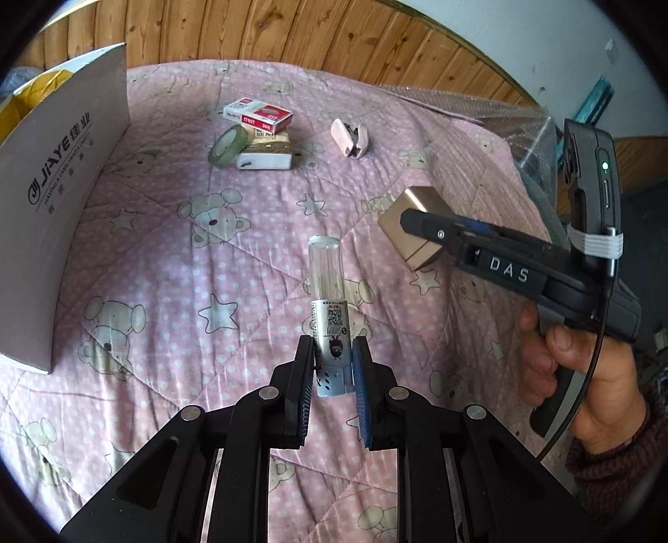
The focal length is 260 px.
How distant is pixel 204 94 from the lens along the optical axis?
276mm

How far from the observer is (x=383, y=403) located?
0.252ft

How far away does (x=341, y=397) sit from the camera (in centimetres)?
16.3

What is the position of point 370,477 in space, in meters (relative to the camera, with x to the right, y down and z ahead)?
(0.028, 0.139, 0.138)

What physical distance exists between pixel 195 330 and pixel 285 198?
0.140 meters

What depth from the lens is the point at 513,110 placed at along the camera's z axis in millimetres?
492

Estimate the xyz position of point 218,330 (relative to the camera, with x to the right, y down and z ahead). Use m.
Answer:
(-0.074, 0.035, 0.158)

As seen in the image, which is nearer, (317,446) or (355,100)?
(317,446)

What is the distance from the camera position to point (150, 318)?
143mm

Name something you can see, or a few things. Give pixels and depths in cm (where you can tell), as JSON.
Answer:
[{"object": "clear-capped tube", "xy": [330, 318]}, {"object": "tape roll", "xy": [228, 146], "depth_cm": 20.1}, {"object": "pink quilt", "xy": [188, 259], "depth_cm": 17.2}]

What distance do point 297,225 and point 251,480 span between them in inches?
7.73

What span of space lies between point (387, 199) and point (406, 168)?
0.081 meters

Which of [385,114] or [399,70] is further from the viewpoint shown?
[399,70]

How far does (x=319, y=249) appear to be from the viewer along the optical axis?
0.132 metres

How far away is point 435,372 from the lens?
0.177 m

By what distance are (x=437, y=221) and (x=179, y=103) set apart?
361 mm

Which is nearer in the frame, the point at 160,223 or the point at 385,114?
the point at 160,223

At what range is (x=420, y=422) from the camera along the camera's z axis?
65mm
